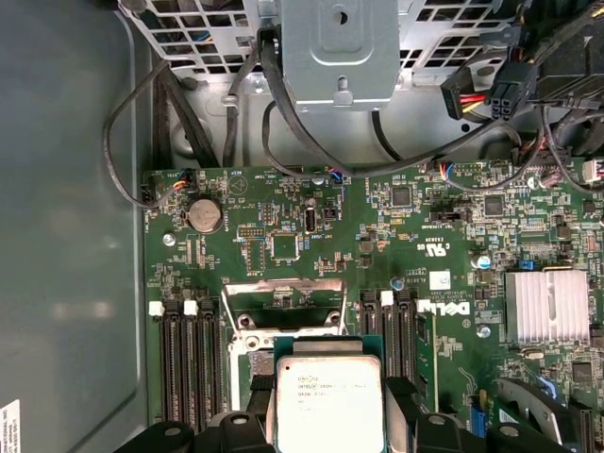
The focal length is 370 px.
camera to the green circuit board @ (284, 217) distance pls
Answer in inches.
The green circuit board @ (284, 217) sits about 9.2 inches away.
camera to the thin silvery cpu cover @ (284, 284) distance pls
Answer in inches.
The thin silvery cpu cover @ (284, 284) sits about 9.1 inches away.
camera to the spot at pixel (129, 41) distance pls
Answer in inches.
The spot at pixel (129, 41) sits about 8.9 inches away.
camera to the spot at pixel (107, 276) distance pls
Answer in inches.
The spot at pixel (107, 276) sits about 7.7 inches away.
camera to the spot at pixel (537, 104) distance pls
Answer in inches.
The spot at pixel (537, 104) sits about 8.4 inches away.
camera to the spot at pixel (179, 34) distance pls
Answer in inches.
The spot at pixel (179, 34) sits about 7.6 inches away.
